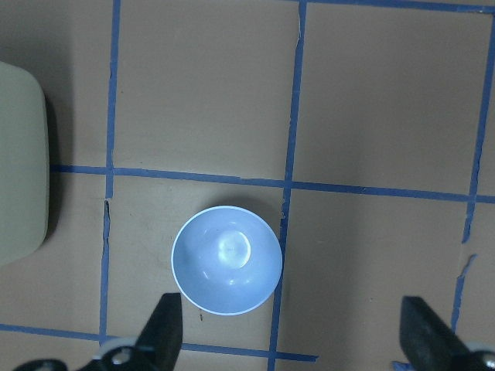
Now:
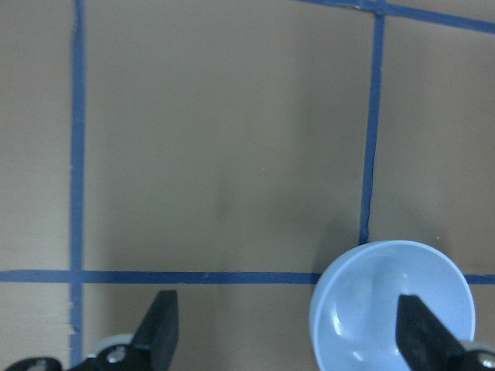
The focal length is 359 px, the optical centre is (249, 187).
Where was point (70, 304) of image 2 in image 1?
[283, 200]
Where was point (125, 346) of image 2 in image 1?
on the gripper
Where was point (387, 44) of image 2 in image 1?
out of view
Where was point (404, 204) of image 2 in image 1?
out of view
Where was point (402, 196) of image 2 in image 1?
out of view
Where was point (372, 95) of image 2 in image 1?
out of view
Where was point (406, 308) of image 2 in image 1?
on the gripper
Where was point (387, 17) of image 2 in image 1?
out of view
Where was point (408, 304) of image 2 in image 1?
on the gripper
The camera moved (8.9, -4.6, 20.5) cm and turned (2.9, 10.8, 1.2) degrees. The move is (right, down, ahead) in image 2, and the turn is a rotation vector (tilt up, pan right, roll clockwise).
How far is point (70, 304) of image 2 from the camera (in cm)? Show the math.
Same point in image 1: (283, 200)
Lens distortion: small
Corrected for the turn = (283, 200) rotated by (-2.9, -10.8, -1.2) degrees = (216, 218)
Shift in x = 216 - 70 = 146 px
Pixels from centre = 216 - 249 = -33 px
Depth = (focal length * move right - pixels from centre * move ahead) / shift = (359 * 8.9 - (-33) * 20.5) / 146 = (3195.1 - (-676.5)) / 146 = 3871.6 / 146 = 26.5 cm
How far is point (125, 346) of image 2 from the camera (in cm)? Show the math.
Same point in image 1: it moves with the camera, so can't triangulate
Estimated depth ~ 11.0 cm
